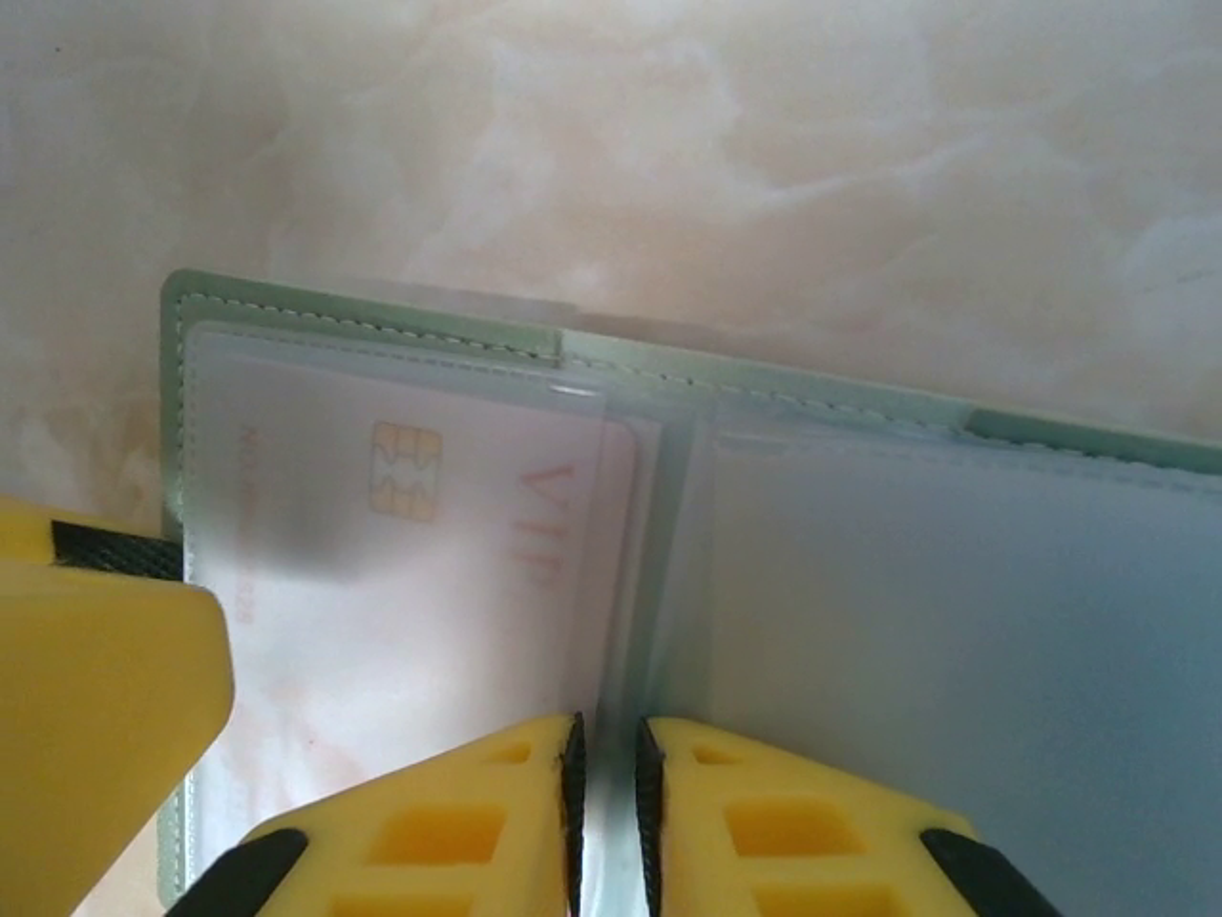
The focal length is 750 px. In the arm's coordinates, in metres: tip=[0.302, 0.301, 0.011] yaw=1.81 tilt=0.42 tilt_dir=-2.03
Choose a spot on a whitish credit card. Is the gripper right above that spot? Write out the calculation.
Whitish credit card: pixel (421, 553)
Going straight down, the gripper lands at: (616, 750)
Offset right in the image ≈ -0.023 m
Offset up in the image ≈ 0.025 m
Image right, in the arm's axes = (cos(yaw), sin(yaw)) = (cos(1.81), sin(1.81)) = (-0.237, 0.972)
Image up, in the arm's axes = (-sin(yaw), cos(yaw)) = (-0.972, -0.237)
Move = offset right × image right + offset up × image up = -0.023 × (-0.237, 0.972) + 0.025 × (-0.972, -0.237) = (-0.019, -0.028) m
Goal = tip + move = (0.302, 0.301) + (-0.019, -0.028) = (0.283, 0.273) m
Length of the move = √((-0.019)² + (-0.028)²) = 0.034 m
Lined up (within 0.02 m)? 0.034 ≥ 0.02, so no
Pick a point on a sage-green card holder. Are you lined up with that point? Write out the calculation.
Sage-green card holder: pixel (363, 316)
Going straight down, the gripper lands at: (616, 750)
Offset right in the image ≈ -0.033 m
Offset up in the image ≈ 0.053 m
Image right, in the arm's axes = (cos(yaw), sin(yaw)) = (cos(1.81), sin(1.81)) = (-0.237, 0.972)
Image up, in the arm's axes = (-sin(yaw), cos(yaw)) = (-0.972, -0.237)
Move = offset right × image right + offset up × image up = -0.033 × (-0.237, 0.972) + 0.053 × (-0.972, -0.237) = (-0.044, -0.045) m
Goal = tip + move = (0.302, 0.301) + (-0.044, -0.045) = (0.258, 0.256) m
Length of the move = √((-0.044)² + (-0.045)²) = 0.063 m
Lined up (within 0.02 m)? 0.063 ≥ 0.02, so no
